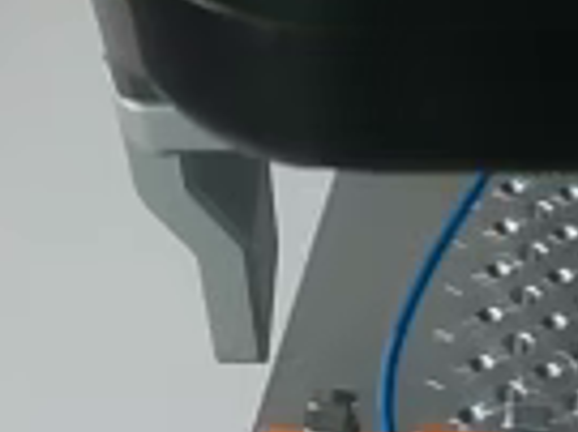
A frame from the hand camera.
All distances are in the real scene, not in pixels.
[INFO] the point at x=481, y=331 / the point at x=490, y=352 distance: 0.01 m
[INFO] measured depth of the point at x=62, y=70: 1.69 m
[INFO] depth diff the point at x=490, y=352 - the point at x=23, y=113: -1.24 m
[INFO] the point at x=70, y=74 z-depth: 1.68 m
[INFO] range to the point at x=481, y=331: 0.39 m
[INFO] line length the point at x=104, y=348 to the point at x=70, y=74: 0.47 m
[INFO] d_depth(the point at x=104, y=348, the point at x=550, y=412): 0.98 m
